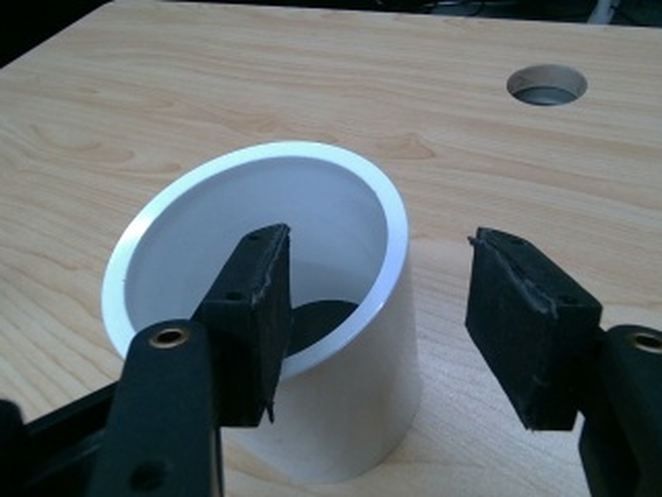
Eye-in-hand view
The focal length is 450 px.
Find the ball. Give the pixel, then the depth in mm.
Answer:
Not found
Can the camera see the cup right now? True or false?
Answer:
True
